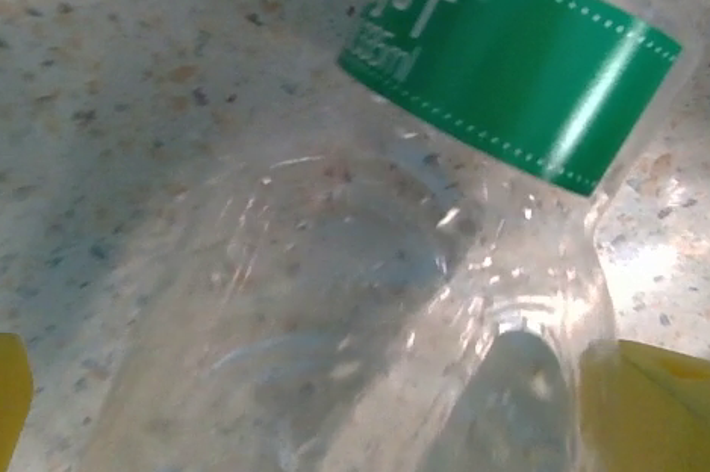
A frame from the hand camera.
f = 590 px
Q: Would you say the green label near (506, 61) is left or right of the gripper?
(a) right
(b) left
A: a
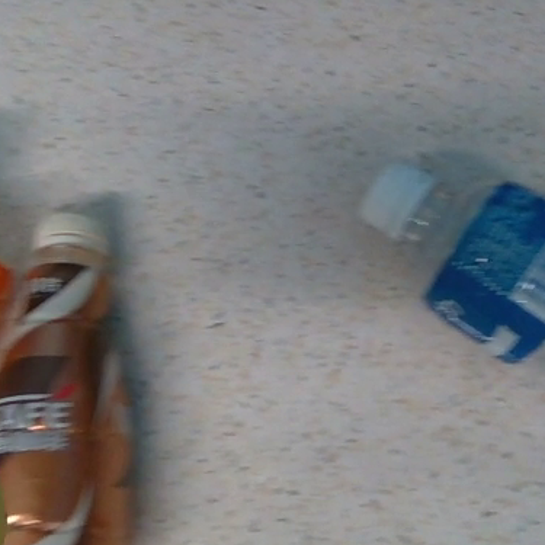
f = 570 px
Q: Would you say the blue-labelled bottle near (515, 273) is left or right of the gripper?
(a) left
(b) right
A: b
